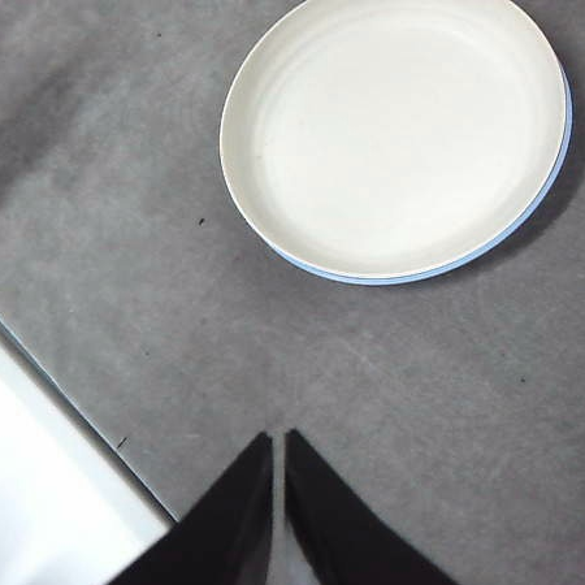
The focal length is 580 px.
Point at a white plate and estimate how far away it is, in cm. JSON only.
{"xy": [393, 137], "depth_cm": 37.5}
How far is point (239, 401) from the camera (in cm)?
35.9
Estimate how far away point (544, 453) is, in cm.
29.5
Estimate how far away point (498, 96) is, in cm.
35.7
